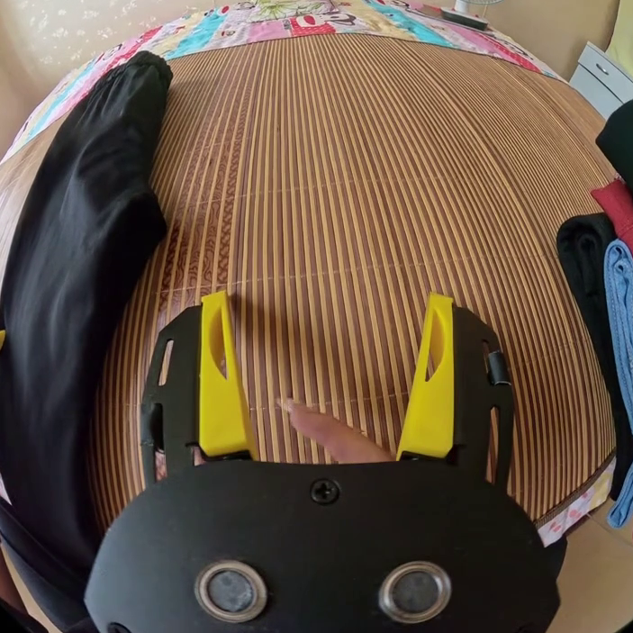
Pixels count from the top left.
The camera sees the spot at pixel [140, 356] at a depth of 182 mm.
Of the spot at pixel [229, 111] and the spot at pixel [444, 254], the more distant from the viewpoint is the spot at pixel [229, 111].
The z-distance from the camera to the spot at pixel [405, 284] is 189 mm.
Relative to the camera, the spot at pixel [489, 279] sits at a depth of 187 mm.
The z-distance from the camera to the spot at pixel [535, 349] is 167 mm.
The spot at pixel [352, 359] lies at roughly 175 mm from the camera.
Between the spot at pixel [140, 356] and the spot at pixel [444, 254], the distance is 273 mm.
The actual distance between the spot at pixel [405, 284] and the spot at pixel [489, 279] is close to 81 mm.
